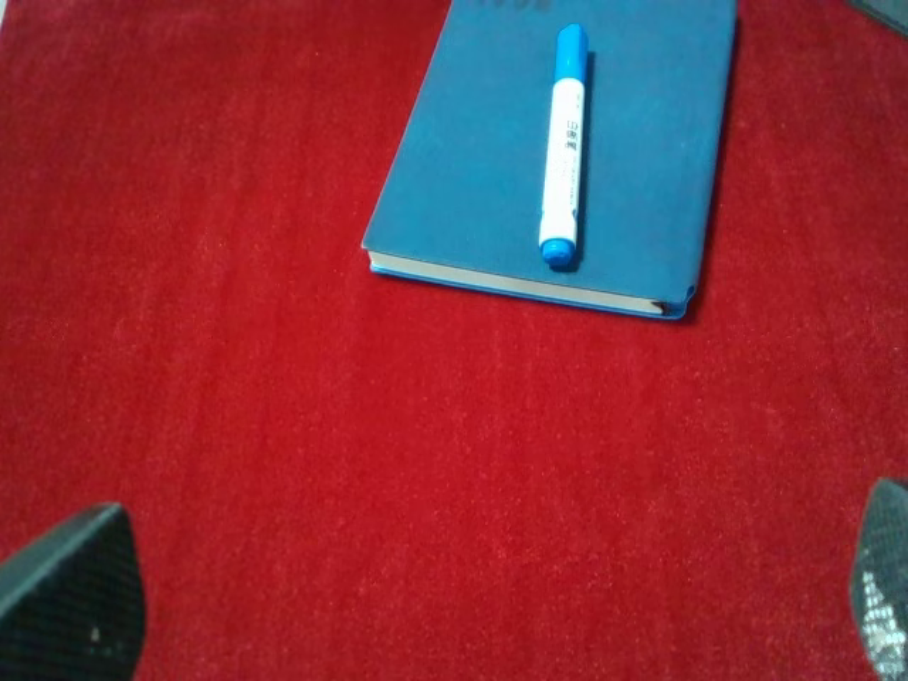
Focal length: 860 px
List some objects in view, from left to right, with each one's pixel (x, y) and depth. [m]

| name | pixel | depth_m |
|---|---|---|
| blue notebook | [458, 202] | 0.418 |
| blue and white marker | [558, 229] | 0.387 |

